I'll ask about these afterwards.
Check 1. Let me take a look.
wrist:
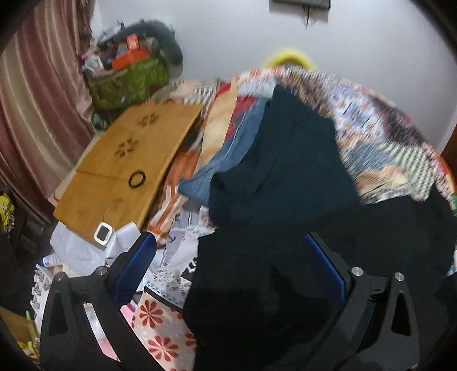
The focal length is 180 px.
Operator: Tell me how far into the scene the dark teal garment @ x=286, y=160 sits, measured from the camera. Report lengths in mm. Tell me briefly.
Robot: Maybe 281 millimetres.
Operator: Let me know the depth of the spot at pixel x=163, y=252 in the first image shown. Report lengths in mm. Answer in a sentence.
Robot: It's 294 millimetres away.
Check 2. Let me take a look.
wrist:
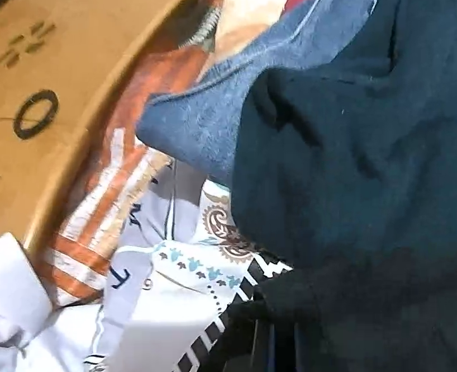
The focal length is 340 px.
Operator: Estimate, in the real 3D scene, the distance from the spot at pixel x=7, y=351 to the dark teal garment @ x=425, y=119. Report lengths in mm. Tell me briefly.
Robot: About 279 millimetres, straight-line.
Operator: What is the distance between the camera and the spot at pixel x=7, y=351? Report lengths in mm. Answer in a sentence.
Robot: The spot at pixel x=7, y=351 sits about 172 millimetres away.
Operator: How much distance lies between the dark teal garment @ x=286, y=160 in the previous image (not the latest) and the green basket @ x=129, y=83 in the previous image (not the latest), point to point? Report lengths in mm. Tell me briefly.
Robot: ~1173 millimetres
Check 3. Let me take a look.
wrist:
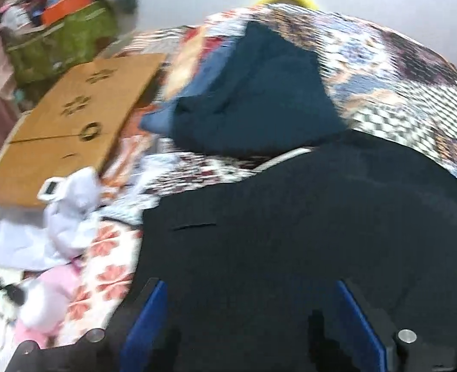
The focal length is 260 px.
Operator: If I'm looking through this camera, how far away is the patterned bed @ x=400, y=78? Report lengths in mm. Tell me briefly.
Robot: Around 512 millimetres.
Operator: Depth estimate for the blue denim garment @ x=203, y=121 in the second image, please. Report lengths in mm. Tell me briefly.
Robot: About 162 millimetres.
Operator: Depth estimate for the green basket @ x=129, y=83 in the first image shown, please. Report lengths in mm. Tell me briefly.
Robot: About 894 millimetres.
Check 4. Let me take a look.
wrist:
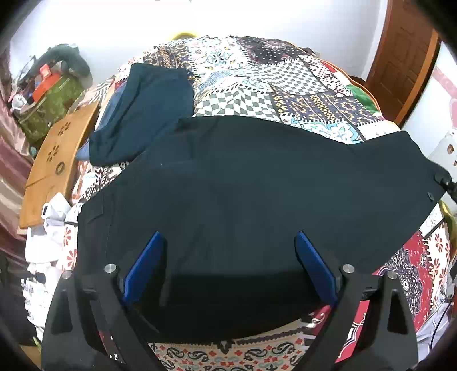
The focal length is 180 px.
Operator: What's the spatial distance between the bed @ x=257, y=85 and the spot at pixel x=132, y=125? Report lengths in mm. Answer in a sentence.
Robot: They're about 285 millimetres apart.
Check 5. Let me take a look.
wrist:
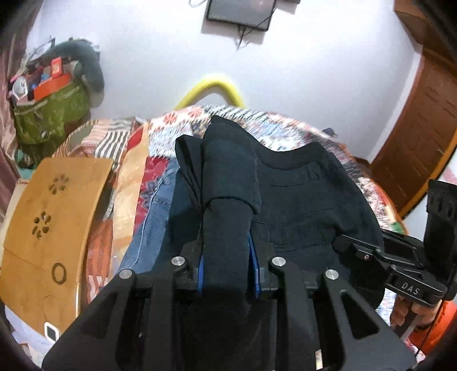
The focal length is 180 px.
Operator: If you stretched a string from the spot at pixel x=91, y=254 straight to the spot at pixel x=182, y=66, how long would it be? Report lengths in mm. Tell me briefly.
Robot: Looks like 1162 millimetres.
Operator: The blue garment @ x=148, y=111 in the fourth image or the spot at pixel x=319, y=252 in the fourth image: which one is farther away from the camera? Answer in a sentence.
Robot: It would be the blue garment @ x=148, y=111 in the fourth image.
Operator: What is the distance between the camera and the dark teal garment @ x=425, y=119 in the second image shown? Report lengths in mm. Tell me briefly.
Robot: 145 millimetres, roughly.
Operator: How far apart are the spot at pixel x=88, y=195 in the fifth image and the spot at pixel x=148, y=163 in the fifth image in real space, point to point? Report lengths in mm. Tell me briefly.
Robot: Close to 179 millimetres.
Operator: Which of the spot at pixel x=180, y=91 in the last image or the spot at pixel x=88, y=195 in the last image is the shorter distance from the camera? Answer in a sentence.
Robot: It's the spot at pixel x=88, y=195 in the last image.
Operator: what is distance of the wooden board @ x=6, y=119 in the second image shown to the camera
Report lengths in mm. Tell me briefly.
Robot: About 252 millimetres.
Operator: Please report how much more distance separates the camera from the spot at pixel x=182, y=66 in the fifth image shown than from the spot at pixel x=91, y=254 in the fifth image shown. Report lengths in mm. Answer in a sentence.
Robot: My estimate is 682 millimetres.
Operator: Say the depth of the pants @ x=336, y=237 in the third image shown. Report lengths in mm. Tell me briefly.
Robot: Roughly 177 millimetres from the viewpoint.
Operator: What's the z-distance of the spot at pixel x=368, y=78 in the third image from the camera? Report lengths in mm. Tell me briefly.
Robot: 433 millimetres, roughly.
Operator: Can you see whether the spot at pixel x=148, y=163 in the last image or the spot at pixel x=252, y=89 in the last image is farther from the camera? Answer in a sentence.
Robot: The more distant is the spot at pixel x=252, y=89 in the last image.
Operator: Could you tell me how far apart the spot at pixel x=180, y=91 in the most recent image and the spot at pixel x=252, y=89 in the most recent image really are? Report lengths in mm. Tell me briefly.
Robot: Straight line: 518 millimetres.
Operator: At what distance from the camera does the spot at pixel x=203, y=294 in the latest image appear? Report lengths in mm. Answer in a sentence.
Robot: It's about 70 millimetres away.
